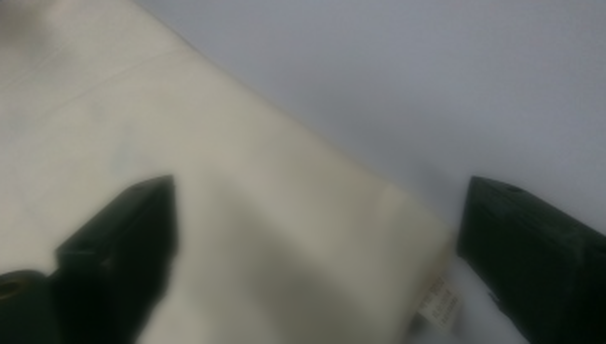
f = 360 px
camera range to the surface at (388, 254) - 12.7 cm
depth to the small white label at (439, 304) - 11.9 cm
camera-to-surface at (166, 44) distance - 18.8 cm
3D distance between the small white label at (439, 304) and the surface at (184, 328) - 8.5 cm
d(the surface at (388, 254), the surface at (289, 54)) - 10.6 cm
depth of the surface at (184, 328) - 12.1 cm
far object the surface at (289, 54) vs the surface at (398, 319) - the surface at (289, 54)
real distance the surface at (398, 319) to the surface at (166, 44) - 17.0 cm
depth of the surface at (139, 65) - 18.3 cm
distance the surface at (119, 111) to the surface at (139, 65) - 2.9 cm
